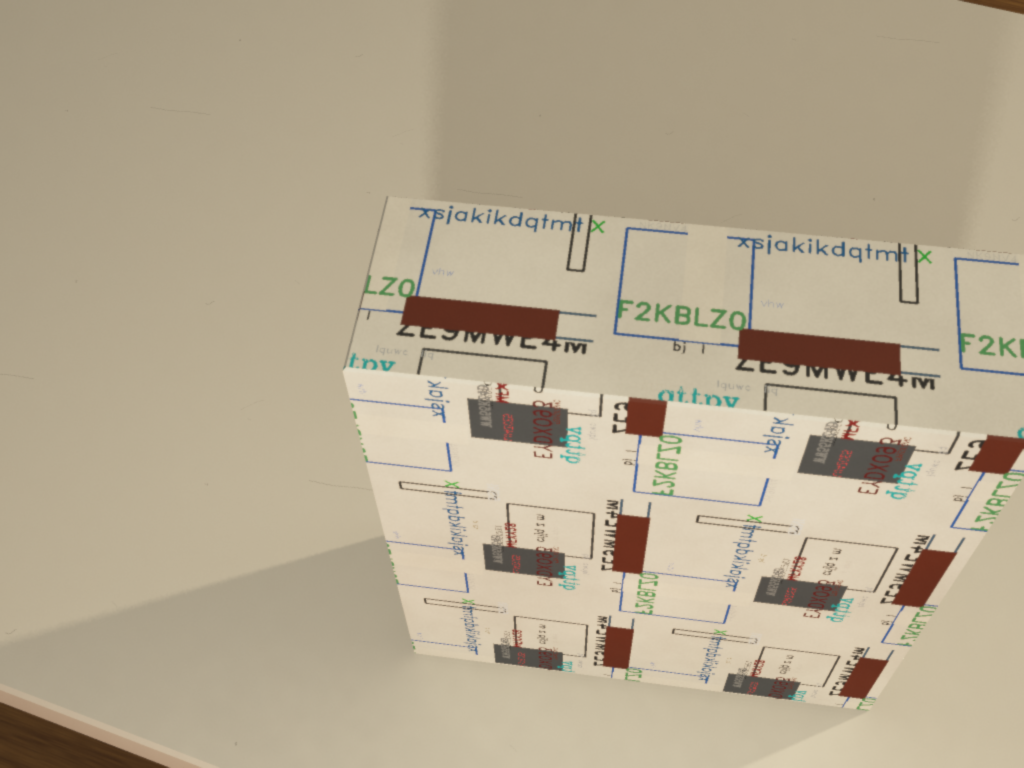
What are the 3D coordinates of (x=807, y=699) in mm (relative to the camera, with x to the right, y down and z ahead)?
(114, 122, 492)

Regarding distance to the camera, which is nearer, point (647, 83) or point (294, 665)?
point (294, 665)

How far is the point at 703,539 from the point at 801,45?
15.37 inches

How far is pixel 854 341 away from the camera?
0.334 meters

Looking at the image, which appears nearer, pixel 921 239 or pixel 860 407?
pixel 860 407

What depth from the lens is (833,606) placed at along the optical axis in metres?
0.416

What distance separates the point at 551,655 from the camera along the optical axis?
0.491 metres

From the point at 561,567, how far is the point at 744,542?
0.065m

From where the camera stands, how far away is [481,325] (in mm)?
340

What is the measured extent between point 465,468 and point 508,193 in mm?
293

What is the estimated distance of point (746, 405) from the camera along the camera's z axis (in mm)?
325

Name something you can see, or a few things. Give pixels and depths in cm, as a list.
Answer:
- box (681,441): 34.1 cm

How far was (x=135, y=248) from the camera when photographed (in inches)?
24.63

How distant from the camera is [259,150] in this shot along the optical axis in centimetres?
65.8

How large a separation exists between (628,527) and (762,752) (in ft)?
0.492

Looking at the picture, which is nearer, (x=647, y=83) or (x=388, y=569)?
(x=388, y=569)

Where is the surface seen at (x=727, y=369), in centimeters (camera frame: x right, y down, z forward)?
(5.6, -0.4, 33.1)

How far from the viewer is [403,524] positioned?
409mm
